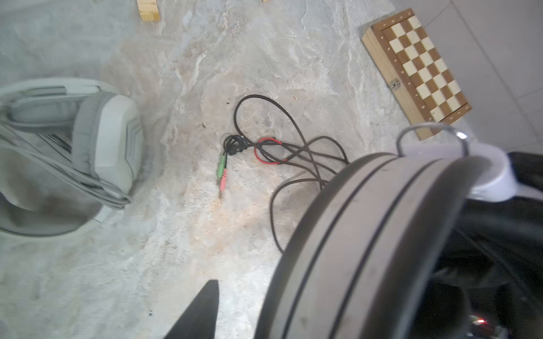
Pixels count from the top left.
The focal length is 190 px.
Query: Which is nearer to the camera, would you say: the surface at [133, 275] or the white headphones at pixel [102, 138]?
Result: white headphones at pixel [102, 138]
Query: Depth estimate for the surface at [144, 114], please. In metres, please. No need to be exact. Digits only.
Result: 0.31
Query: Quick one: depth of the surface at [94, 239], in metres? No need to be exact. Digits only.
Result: 0.27
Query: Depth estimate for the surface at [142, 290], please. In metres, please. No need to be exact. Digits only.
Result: 0.27
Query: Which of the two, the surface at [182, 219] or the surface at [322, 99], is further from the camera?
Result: surface at [322, 99]
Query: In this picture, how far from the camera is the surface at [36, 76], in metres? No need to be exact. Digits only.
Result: 0.29
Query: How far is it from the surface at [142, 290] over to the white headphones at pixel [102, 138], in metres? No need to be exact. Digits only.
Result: 0.20
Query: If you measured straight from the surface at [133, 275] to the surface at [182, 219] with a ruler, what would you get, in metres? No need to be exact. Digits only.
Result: 0.10
